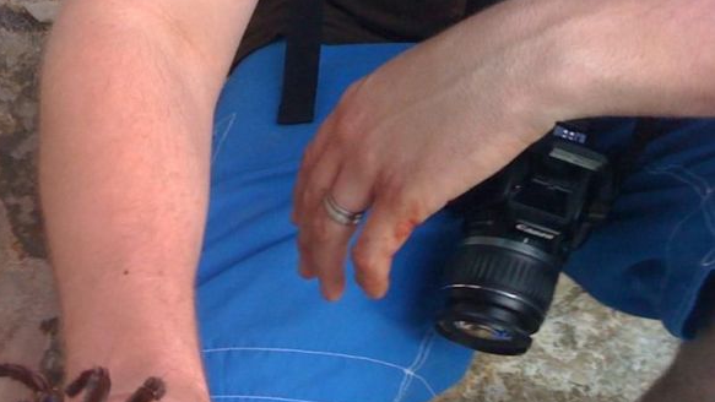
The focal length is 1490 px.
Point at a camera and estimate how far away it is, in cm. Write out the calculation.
Pixel: (521, 239)
Opposite edges: (465, 345), (585, 121)
Apparent size = √((585 - 465)² + (345 - 121)²) = 254 px
True size ≈ 14.0 cm
Depth = focal length × true size / apparent size = 1490 × 14.0 / 254 = 82.1 cm
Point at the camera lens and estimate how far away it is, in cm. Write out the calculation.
Pixel: (497, 294)
Opposite edges: (461, 343), (531, 244)
Apparent size = √((531 - 461)² + (343 - 244)²) = 121 px
True size ≈ 6.7 cm
Depth = focal length × true size / apparent size = 1490 × 6.7 / 121 = 82.5 cm
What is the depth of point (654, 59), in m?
0.747
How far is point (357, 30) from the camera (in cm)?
98.0
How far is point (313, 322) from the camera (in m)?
0.905
